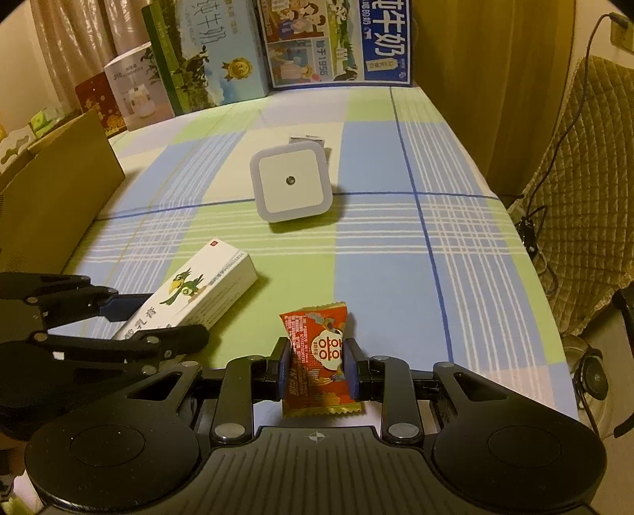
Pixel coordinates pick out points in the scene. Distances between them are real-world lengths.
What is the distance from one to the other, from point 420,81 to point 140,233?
639mm

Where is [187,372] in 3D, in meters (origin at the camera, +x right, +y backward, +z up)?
(-0.040, -0.083, -0.031)

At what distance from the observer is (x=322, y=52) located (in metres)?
0.45

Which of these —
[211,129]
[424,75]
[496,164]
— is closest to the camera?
[211,129]

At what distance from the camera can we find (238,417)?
6.2 cm

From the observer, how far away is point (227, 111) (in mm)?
480

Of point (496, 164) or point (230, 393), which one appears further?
point (496, 164)

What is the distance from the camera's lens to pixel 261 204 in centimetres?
24.4

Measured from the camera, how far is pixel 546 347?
15.5cm

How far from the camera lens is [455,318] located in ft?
0.60

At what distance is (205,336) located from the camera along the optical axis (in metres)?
0.18

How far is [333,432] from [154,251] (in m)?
0.27

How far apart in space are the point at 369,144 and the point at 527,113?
1.988ft

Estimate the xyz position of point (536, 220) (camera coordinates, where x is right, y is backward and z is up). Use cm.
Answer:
(57.4, -60.7, 13.9)

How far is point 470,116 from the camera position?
593 mm

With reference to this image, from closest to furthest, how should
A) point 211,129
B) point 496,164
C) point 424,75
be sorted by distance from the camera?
point 211,129 < point 424,75 < point 496,164

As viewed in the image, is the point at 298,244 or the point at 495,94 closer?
the point at 298,244

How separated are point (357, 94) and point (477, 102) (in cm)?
35.3

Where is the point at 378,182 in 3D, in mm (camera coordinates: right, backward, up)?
(63, -285, 93)

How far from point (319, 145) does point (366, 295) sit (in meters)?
0.13

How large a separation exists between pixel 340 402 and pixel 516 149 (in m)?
0.86

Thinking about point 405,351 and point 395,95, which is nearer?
point 405,351

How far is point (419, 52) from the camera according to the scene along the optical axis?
0.49m
